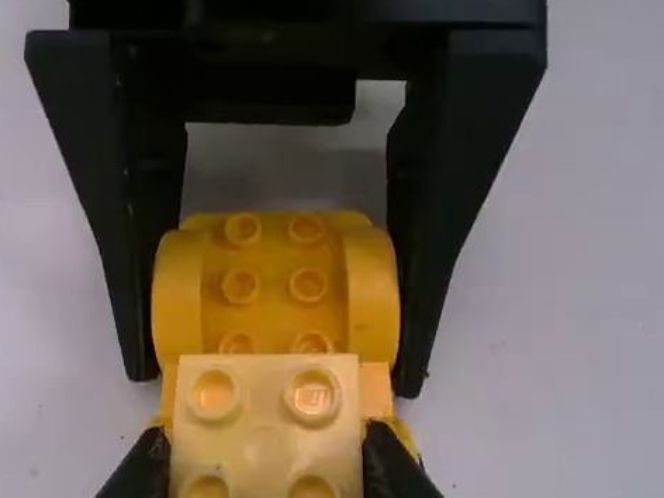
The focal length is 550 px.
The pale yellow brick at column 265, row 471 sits 0.9 cm from the gripper's fingertips.
